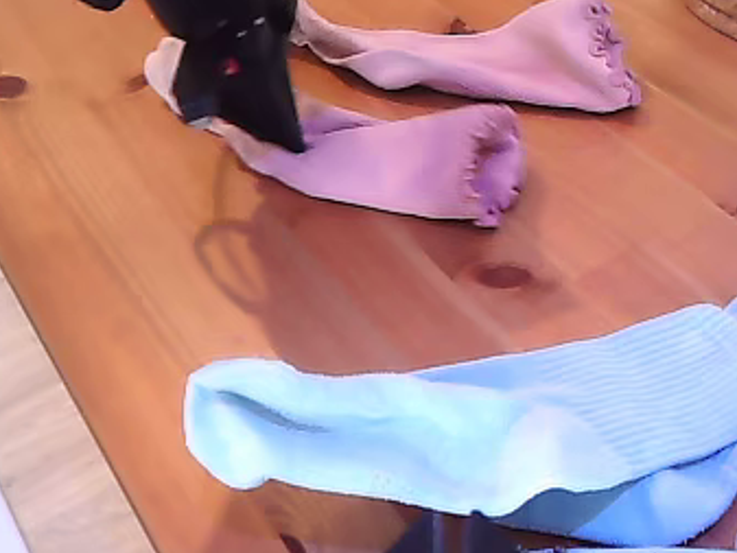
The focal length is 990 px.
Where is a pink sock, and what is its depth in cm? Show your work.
Location: (556, 55)
Edge pixels: (309, 48), (619, 48)
Apparent size = 619 - 309 = 310 px
Actual size: about 19.0 cm
Distance = focal length * actual size / apparent size = 990 * 19.0 / 310 = 60.7 cm
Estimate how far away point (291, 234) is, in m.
0.512
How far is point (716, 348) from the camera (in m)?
0.410
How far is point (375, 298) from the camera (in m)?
0.477
